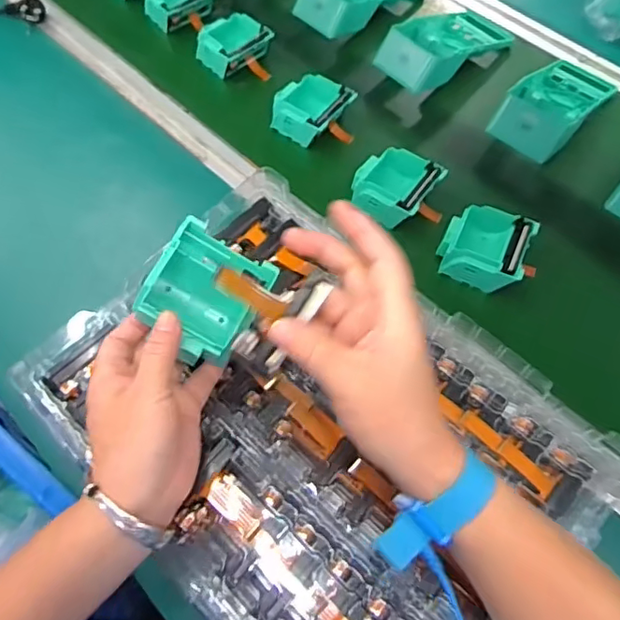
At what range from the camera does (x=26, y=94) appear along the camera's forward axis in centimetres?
68.4

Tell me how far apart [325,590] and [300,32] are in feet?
2.22

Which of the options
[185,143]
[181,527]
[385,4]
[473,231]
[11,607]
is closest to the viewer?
[11,607]

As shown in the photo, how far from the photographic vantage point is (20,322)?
0.59 m

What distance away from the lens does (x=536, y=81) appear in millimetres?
679

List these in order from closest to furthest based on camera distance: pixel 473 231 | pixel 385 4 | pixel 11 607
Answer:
pixel 11 607, pixel 473 231, pixel 385 4

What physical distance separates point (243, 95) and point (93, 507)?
565mm

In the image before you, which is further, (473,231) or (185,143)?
(185,143)

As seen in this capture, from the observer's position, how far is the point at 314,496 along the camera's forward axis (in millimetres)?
400

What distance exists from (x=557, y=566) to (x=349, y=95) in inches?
20.40

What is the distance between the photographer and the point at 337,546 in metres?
0.38

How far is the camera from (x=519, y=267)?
0.53 m

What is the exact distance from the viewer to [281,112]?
644 mm

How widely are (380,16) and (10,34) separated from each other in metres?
0.50

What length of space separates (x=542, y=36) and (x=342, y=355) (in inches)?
27.42

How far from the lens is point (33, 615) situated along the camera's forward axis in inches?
11.53

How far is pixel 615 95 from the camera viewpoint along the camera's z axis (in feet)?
2.32

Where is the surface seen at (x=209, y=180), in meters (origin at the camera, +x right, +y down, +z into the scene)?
(-0.111, -0.145, 0.624)

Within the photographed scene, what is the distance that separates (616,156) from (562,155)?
5.8cm

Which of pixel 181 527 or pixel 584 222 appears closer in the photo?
pixel 181 527

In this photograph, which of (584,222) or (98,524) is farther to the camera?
(584,222)

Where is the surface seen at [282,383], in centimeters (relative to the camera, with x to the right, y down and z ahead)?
(-2.1, 5.8, 44.0)

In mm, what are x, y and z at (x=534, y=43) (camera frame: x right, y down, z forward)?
(309, -367, 763)
